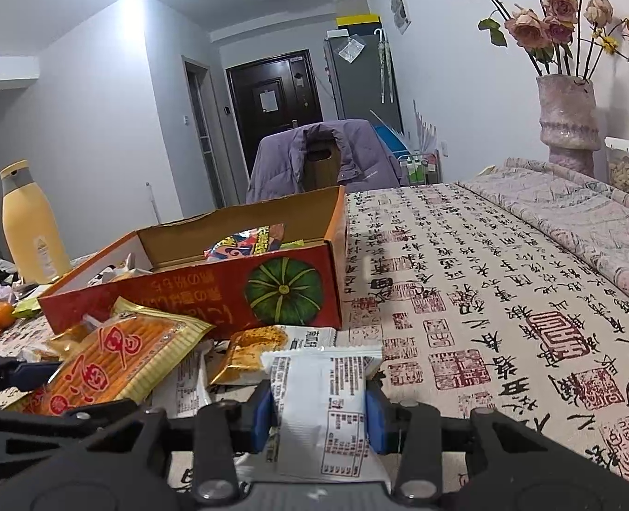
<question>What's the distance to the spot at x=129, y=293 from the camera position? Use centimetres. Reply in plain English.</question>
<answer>Looking through the camera, the spot at x=129, y=293 is about 26.4 cm away.</answer>
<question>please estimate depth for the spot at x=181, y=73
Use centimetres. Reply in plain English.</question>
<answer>The spot at x=181, y=73 has a depth from the camera of 304.4 cm.</answer>
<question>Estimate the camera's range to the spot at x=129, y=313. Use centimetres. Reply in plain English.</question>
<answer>The spot at x=129, y=313 is at a depth of 23.2 cm.</answer>
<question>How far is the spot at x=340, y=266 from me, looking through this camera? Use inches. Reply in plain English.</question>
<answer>The distance from the camera to the spot at x=340, y=266 is 10.6 in.</answer>
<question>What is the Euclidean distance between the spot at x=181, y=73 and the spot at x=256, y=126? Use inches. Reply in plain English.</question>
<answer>The segment joining the spot at x=181, y=73 and the spot at x=256, y=126 has a length of 65.7 in.</answer>
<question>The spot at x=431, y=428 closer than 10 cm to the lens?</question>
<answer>Yes</answer>
